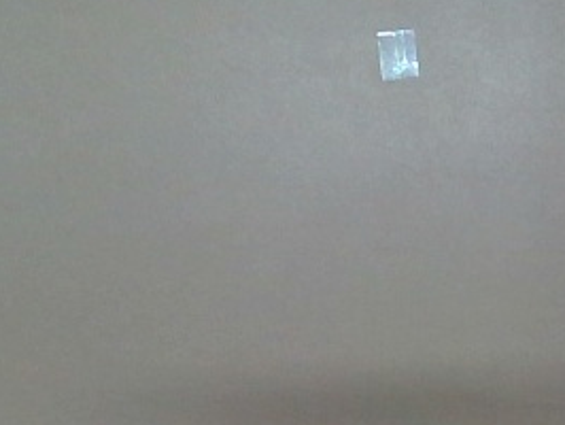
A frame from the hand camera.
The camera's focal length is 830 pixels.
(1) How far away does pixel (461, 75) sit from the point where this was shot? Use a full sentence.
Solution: Relative to the camera, pixel (461, 75) sits at a depth of 52 centimeters.
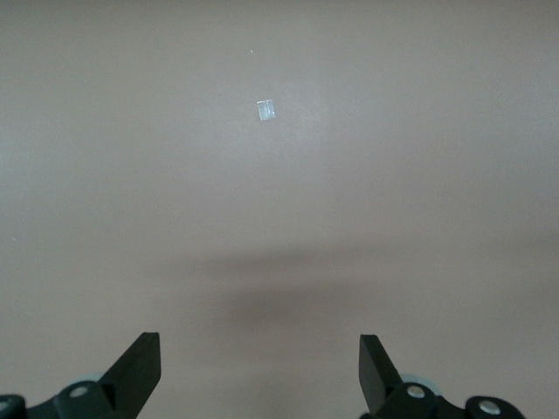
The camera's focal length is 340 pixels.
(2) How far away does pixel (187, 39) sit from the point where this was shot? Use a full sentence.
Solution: Relative to the camera, pixel (187, 39) sits at a depth of 51 centimeters.
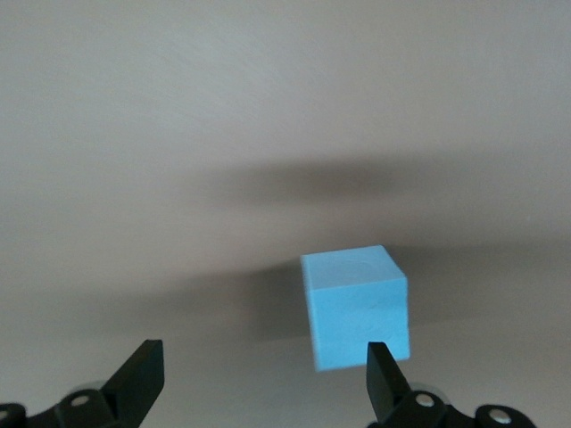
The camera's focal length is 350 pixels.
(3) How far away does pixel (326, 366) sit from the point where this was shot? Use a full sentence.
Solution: Relative to the camera, pixel (326, 366) sits at a depth of 19 centimeters.
